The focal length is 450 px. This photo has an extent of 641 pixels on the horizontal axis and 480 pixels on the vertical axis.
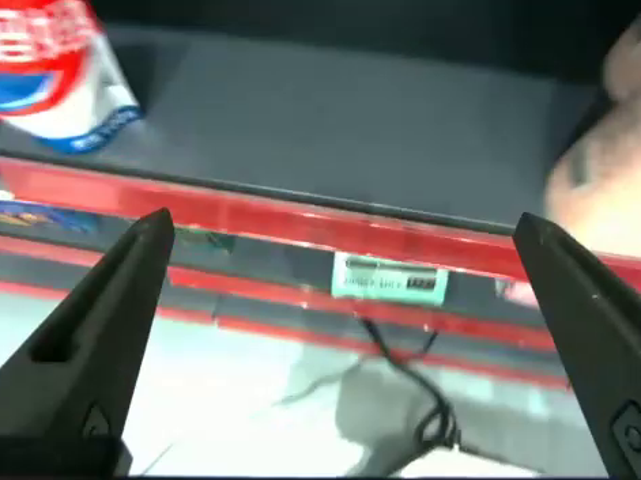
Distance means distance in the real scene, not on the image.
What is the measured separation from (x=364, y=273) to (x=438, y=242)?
0.339 m

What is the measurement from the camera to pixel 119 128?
0.344 metres

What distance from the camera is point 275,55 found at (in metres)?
0.362

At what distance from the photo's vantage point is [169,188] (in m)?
0.333

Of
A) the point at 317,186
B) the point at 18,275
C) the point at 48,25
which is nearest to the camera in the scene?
the point at 48,25

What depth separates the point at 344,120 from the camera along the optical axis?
34.5 cm

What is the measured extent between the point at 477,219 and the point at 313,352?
0.840m

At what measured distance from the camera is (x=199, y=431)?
1.072 meters

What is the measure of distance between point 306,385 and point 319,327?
0.552 feet

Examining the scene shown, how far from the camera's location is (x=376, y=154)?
33.6cm

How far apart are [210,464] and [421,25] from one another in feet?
3.462

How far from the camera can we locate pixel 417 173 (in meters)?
0.331

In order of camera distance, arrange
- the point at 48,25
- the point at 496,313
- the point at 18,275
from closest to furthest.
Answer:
the point at 48,25 → the point at 496,313 → the point at 18,275

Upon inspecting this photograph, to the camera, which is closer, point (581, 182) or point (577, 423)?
point (581, 182)

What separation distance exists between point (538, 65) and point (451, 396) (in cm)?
96.4

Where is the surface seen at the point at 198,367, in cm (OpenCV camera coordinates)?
(-30.0, 31.6, 109.1)

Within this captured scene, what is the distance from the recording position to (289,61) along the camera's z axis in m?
0.360

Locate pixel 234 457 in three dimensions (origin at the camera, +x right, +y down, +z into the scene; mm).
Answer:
(-205, 525, 1063)

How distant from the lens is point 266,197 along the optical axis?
0.330 meters

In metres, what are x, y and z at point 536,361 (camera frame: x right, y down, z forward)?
(0.514, 0.288, 1.056)

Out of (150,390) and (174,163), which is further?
(150,390)

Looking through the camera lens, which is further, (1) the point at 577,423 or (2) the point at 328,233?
(1) the point at 577,423

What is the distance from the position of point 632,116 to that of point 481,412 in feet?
3.402
